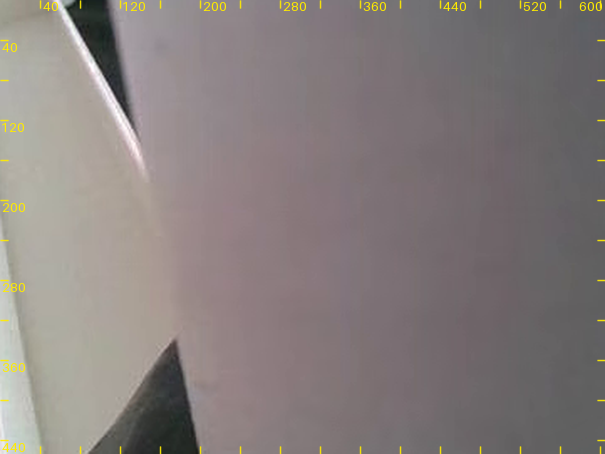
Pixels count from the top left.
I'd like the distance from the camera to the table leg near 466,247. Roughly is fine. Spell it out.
Five centimetres.
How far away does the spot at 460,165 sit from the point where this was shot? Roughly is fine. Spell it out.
Four centimetres.
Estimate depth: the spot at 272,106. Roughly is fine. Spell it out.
Five centimetres.
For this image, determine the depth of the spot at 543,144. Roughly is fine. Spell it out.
Four centimetres.
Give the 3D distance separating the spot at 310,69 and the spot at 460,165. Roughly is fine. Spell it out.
One centimetre.
